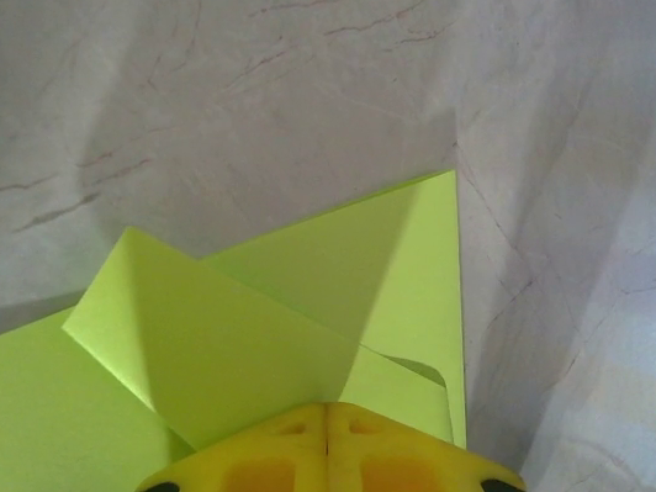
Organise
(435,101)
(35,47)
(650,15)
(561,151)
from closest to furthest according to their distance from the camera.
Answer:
(35,47) → (435,101) → (561,151) → (650,15)

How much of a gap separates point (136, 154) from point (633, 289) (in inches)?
8.48

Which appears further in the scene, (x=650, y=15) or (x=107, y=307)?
(x=650, y=15)

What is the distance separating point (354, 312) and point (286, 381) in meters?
0.019

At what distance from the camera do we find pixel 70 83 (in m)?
0.057

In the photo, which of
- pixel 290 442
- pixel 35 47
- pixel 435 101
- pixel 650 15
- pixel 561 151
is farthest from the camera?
pixel 650 15

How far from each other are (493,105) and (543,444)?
0.123 meters

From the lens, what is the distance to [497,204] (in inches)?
4.91

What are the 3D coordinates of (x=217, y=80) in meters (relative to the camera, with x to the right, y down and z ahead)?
(-0.016, -0.024, 0.069)

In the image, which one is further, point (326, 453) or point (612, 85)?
point (612, 85)

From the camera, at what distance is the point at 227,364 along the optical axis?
0.250ft

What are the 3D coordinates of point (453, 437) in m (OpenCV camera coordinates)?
(0.033, 0.050, 0.127)

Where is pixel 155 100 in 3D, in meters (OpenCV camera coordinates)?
(-0.023, -0.019, 0.064)

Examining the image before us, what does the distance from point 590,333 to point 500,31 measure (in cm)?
12.4

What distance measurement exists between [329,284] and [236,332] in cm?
2.1

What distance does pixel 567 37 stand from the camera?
135mm

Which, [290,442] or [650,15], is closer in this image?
[290,442]

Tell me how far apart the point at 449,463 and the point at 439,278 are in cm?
4.8

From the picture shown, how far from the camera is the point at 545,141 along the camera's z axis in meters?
0.136

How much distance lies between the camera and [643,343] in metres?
0.231

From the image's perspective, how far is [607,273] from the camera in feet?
0.606

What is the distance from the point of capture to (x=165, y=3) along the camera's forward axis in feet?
0.207

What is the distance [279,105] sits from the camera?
7.7cm
